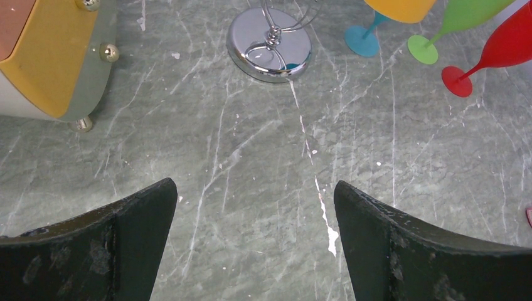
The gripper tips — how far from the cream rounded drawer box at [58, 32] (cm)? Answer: 22.4 centimetres in a straight line.
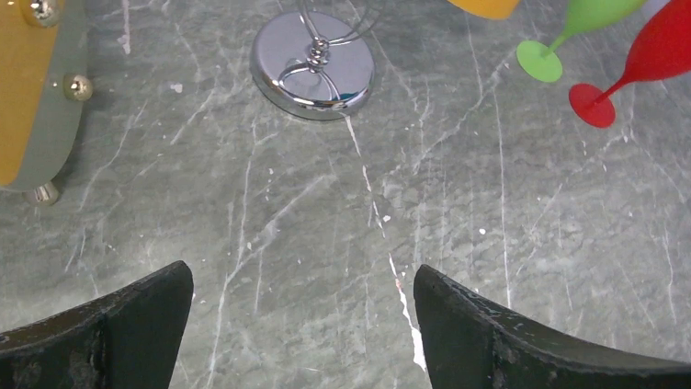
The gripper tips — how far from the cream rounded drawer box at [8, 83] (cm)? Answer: 23.1 centimetres in a straight line.
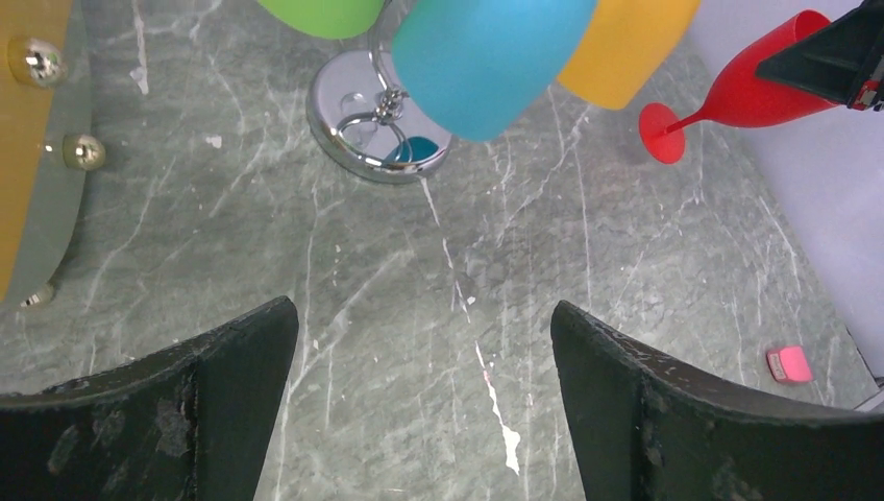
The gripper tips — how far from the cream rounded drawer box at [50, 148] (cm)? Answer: 24.2 centimetres in a straight line.
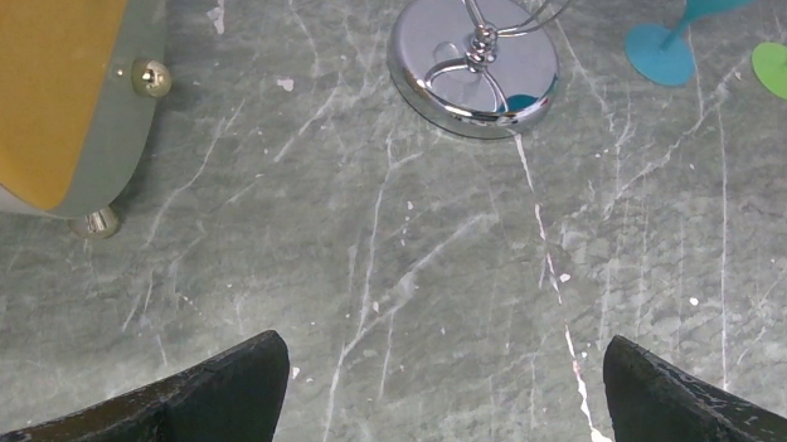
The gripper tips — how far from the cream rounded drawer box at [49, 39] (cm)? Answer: 22.5 centimetres in a straight line.
